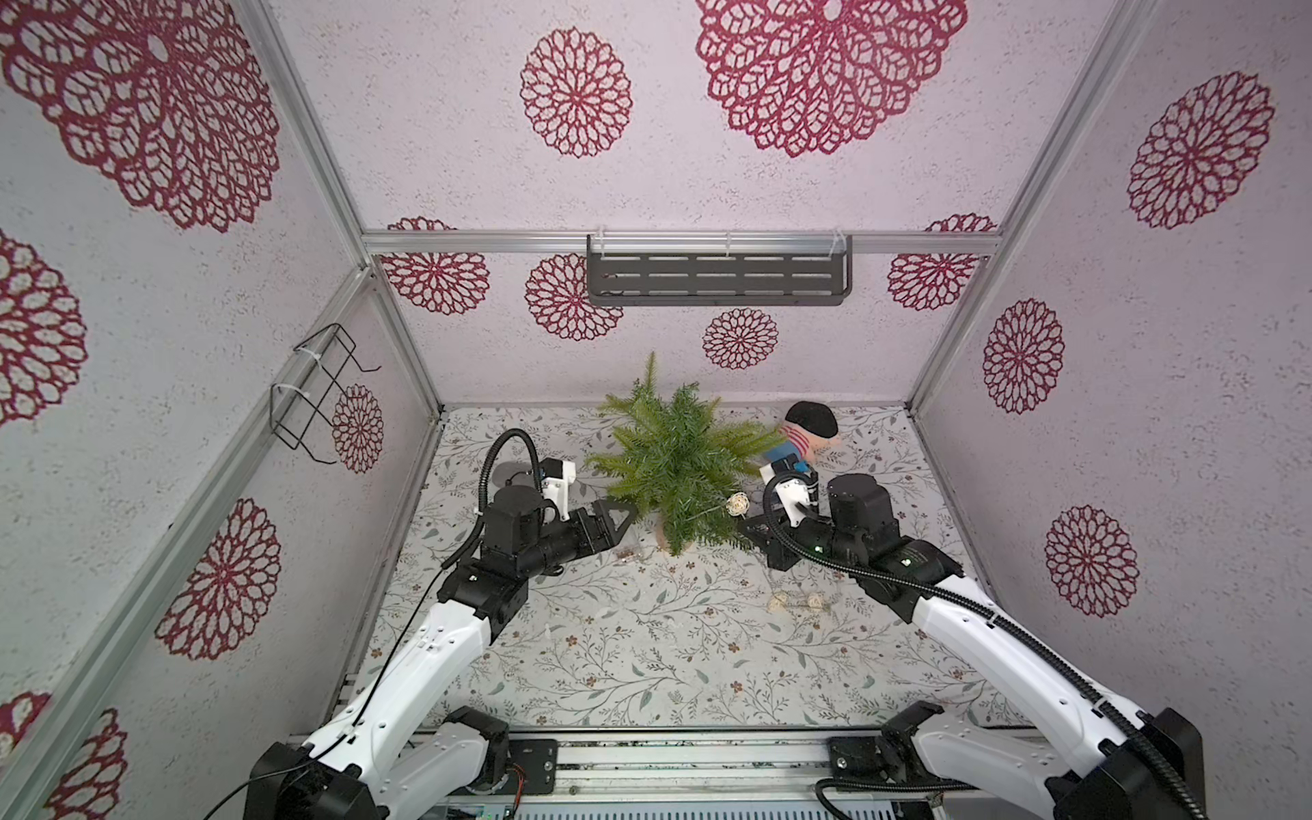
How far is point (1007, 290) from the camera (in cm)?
98.5
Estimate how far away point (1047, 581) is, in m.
0.88
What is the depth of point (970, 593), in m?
0.52
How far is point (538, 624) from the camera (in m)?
0.90
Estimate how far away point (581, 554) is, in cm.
69.8
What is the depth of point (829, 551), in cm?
64.3
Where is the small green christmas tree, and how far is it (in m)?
(679, 462), 0.769 m
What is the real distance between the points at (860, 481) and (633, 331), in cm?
67.0
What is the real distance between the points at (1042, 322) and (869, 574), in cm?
67.2
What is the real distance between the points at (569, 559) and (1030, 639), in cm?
51.1
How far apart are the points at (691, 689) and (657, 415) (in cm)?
45.5
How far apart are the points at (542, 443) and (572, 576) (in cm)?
34.6
